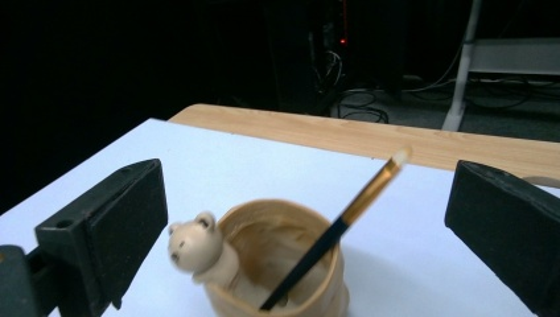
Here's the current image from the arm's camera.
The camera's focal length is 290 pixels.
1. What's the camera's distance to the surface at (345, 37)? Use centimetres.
Around 177.9 centimetres.
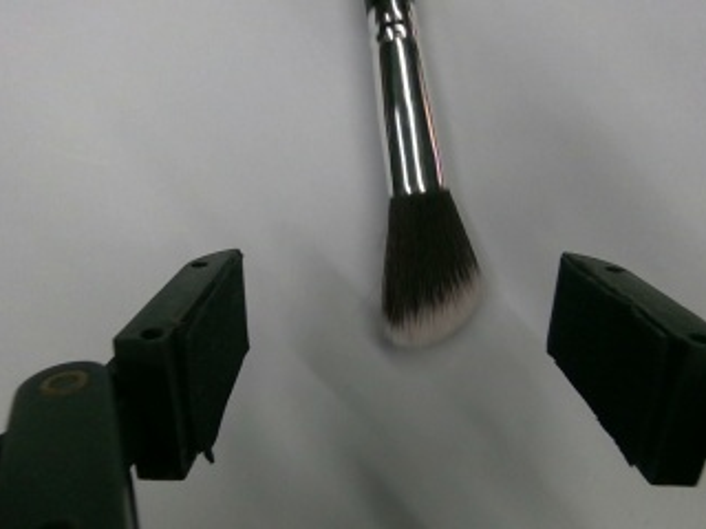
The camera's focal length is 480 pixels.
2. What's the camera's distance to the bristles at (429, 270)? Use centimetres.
Around 10.7 centimetres.
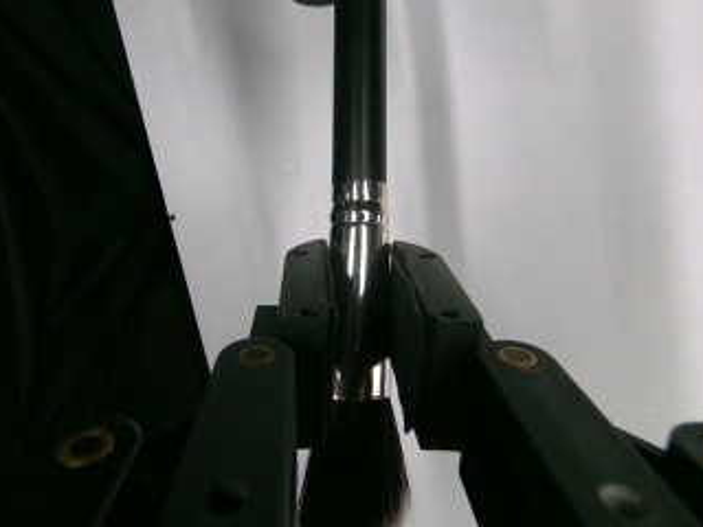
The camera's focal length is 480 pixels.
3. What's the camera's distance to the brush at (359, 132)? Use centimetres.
Around 8.6 centimetres.
